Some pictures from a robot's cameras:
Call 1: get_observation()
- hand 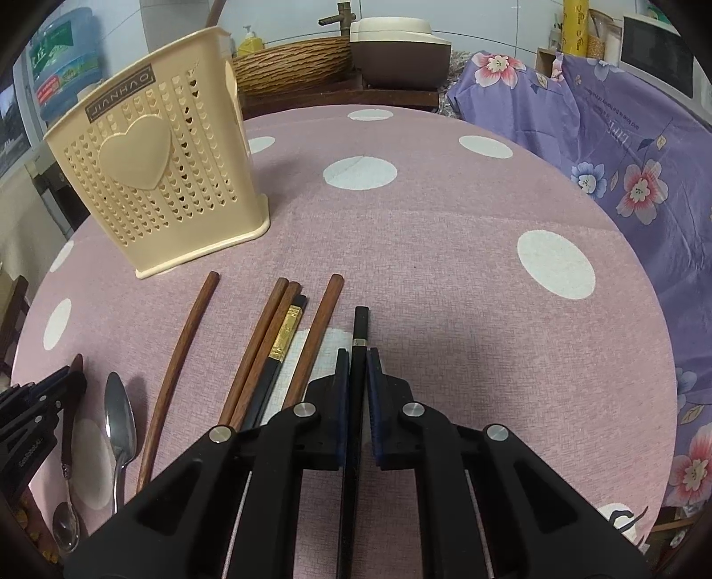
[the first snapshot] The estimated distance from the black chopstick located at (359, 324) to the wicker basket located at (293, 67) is 669 millimetres.
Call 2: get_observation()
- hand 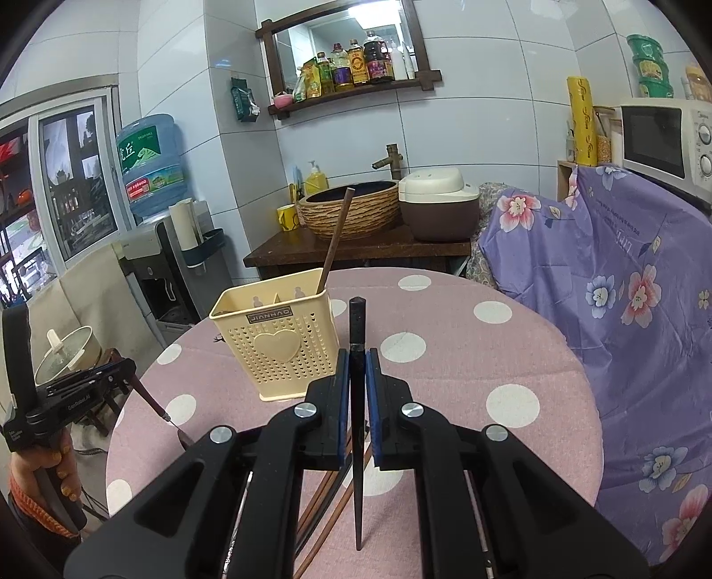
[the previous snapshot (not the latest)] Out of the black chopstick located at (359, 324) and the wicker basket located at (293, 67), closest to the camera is the black chopstick.
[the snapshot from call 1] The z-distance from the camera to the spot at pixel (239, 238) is 189 millimetres.
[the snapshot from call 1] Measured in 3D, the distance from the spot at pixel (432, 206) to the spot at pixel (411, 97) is 475 millimetres.
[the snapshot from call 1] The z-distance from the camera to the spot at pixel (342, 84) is 558 millimetres.
